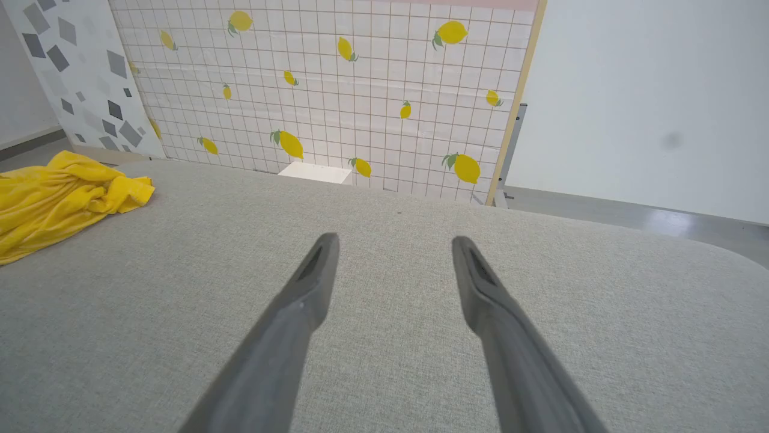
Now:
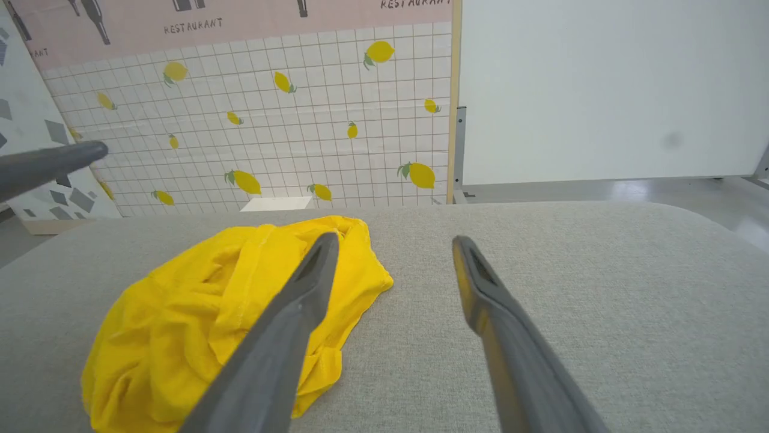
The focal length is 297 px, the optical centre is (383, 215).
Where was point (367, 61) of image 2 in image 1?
[437, 41]
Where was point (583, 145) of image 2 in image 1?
[642, 167]
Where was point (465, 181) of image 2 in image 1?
[507, 182]
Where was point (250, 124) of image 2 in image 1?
[304, 86]
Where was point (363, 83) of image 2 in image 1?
[428, 63]
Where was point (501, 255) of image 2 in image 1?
[562, 276]
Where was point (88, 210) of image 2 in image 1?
[134, 145]
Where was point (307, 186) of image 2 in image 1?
[349, 159]
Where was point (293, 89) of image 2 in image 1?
[354, 58]
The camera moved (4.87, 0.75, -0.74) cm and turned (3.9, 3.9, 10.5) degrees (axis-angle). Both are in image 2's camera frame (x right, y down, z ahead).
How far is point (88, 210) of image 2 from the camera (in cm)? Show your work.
Same point in image 1: (134, 145)
Lens distortion: too large to triangulate
Depth by eye ~ 114.1 cm
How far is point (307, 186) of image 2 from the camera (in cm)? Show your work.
Same point in image 1: (349, 159)
Lens distortion: small
Corrected for the turn = (349, 159) rotated by (-3.9, -3.9, -10.5) degrees = (321, 188)
Parallax in x = 321 - 307 = 14 px
Pixels from centre = 321 - 383 = -62 px
Depth = (focal length * move right - pixels from centre * move ahead) / parallax = (297 * 4.87 - (-62) * (-0.74)) / 14 = (1446.39 - 45.88) / 14 = 1400.51 / 14 = 100.0 cm
